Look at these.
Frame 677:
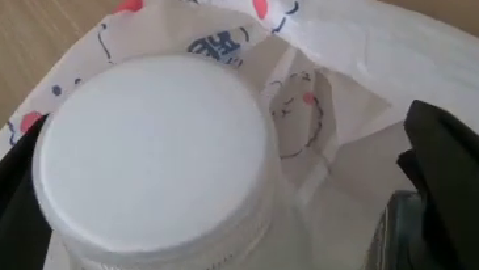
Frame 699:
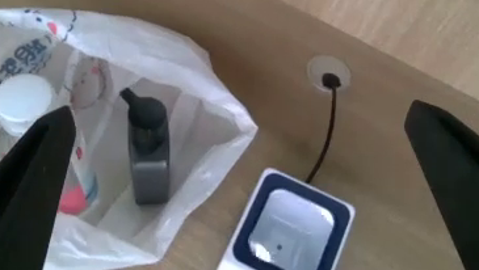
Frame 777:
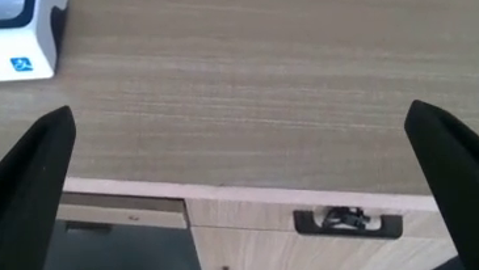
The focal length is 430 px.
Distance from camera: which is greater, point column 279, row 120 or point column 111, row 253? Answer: point column 111, row 253
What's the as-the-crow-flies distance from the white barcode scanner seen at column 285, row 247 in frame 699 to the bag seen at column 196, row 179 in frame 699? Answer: 0.099 m
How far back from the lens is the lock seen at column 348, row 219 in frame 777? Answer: 0.418 m
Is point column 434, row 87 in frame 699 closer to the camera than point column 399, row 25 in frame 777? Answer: no
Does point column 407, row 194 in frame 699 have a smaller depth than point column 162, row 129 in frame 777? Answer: no
